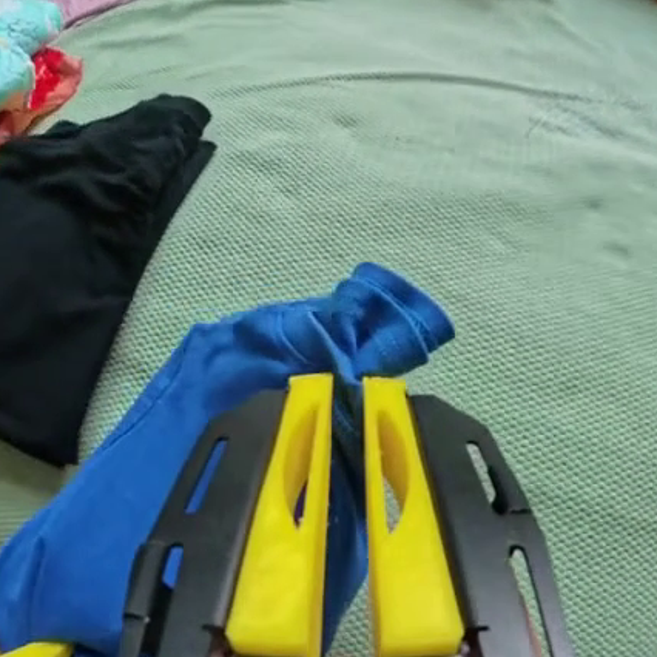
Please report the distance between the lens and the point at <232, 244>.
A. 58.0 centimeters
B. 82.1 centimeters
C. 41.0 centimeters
C

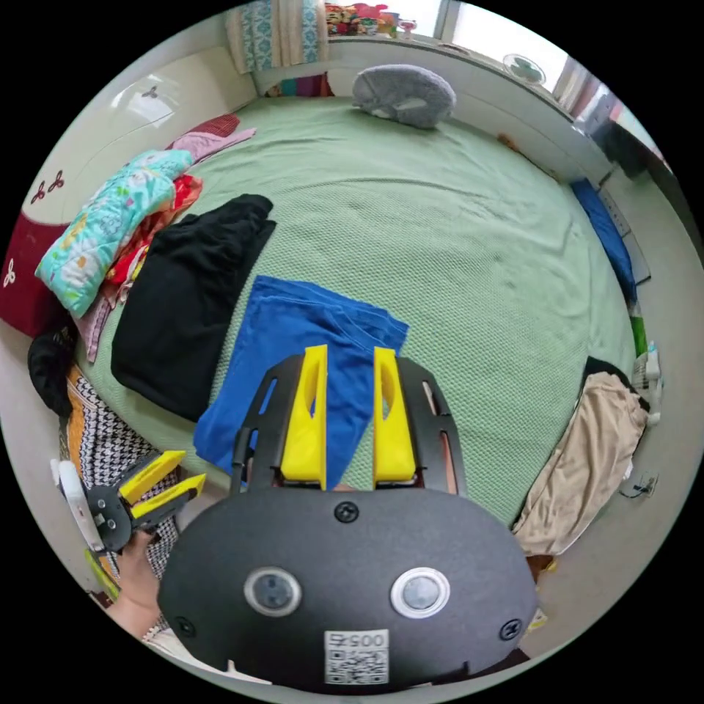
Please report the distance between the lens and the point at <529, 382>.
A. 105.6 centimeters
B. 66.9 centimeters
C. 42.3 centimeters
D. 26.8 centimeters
D

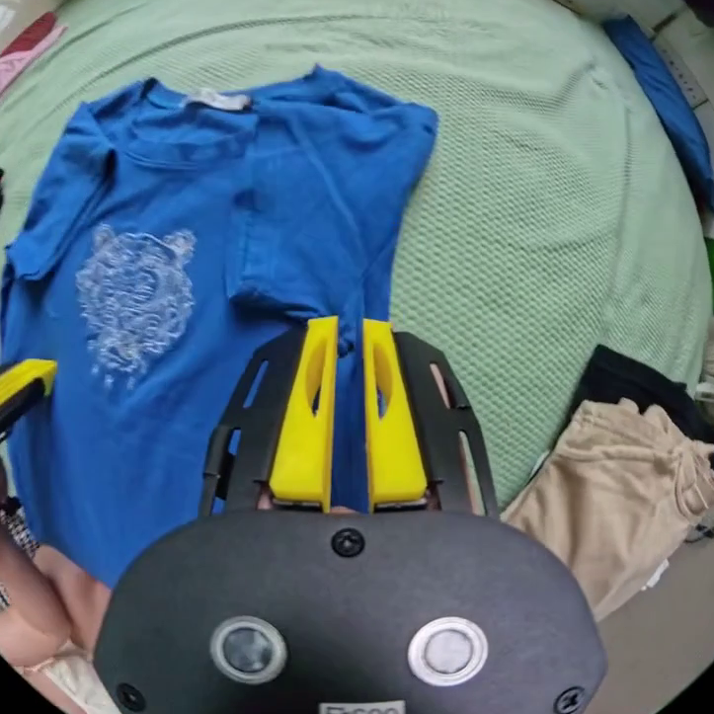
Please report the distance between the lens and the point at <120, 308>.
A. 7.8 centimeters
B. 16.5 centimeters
B

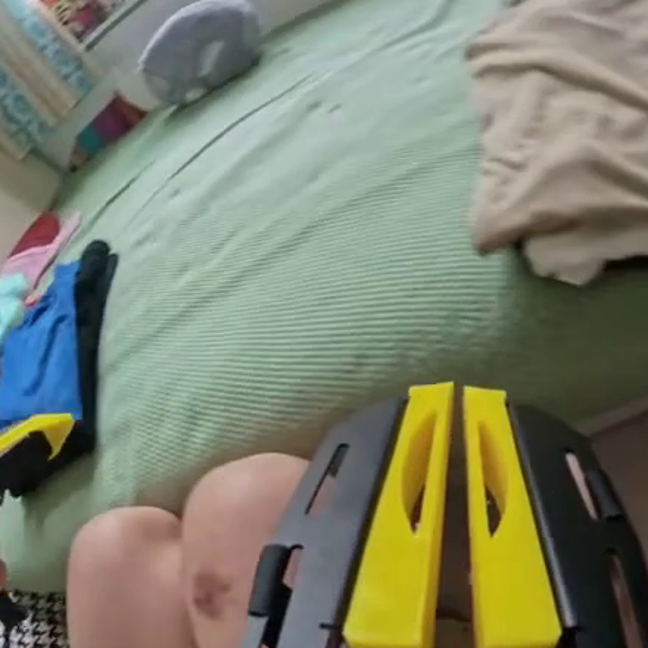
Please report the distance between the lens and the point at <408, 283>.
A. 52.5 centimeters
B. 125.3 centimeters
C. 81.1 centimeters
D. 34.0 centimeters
D

